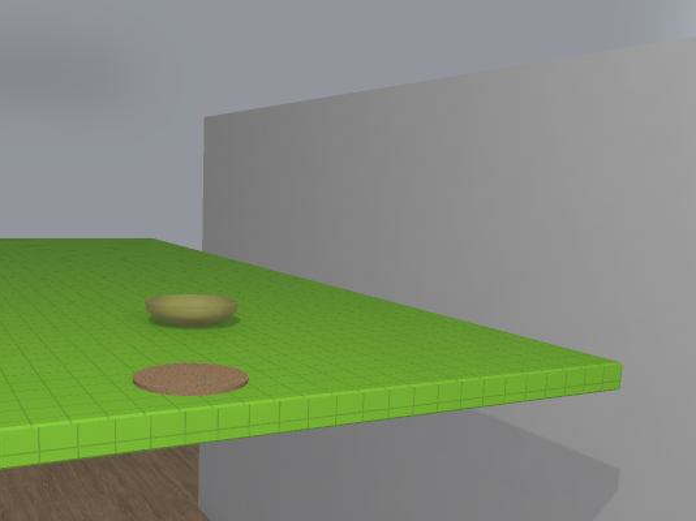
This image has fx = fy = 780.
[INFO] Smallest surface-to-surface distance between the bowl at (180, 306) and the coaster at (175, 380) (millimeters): 170
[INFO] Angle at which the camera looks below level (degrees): 5
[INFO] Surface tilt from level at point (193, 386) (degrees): 2
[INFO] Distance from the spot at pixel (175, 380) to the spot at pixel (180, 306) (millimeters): 335
